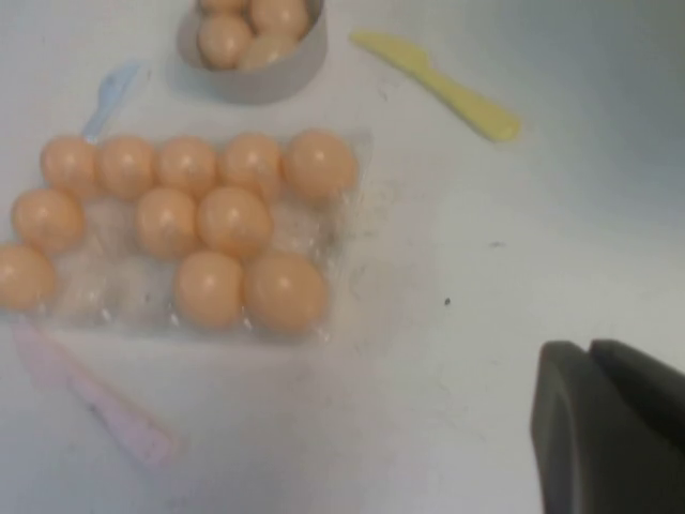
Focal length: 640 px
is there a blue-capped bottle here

no

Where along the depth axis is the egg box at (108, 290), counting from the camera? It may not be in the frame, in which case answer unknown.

435 mm

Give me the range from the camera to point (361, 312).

384 mm

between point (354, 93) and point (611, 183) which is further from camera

point (354, 93)

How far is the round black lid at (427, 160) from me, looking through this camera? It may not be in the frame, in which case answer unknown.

unknown

